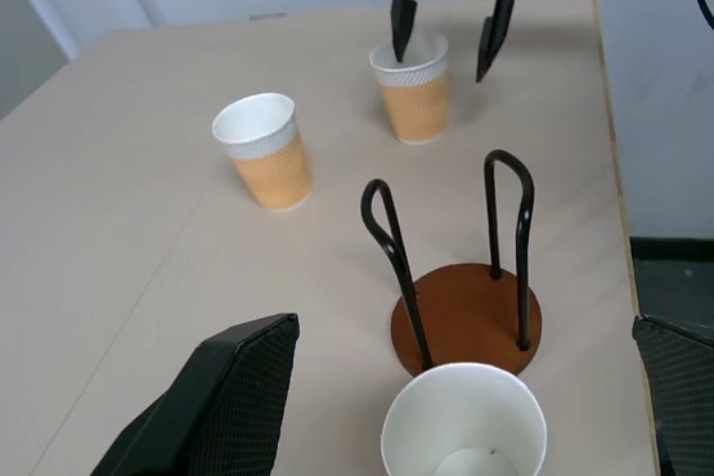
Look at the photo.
How wide is the cup located at (266, 113), so I know how far to open the claw? Answer in a sentence.
Answer: Edge to edge, the cup located at (266, 113) spans 5.9cm.
What distance is the cup located at (266, 113) from the camera at? Answer in a sentence.
Answer: The scene depth at the cup located at (266, 113) is 44.7cm.
Sanity check: how long is the cup located at (266, 113) really? Answer in a sentence.
Answer: The actual length of the cup located at (266, 113) is close to 9.9cm.
